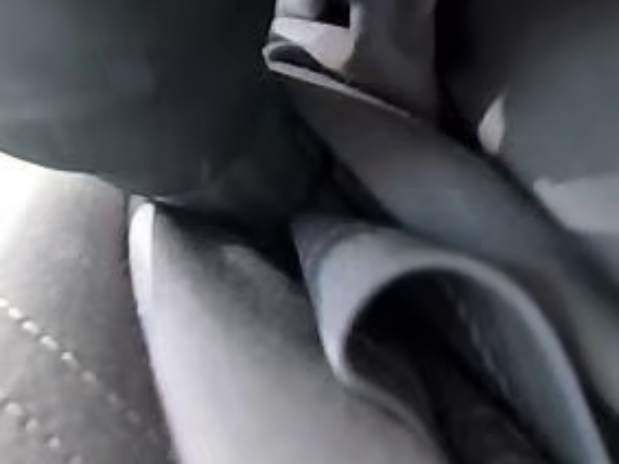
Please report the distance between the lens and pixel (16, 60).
That's 2.4 in.
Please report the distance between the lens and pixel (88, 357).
Around 2.9 in.
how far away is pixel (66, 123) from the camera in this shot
The depth is 2.7 in.
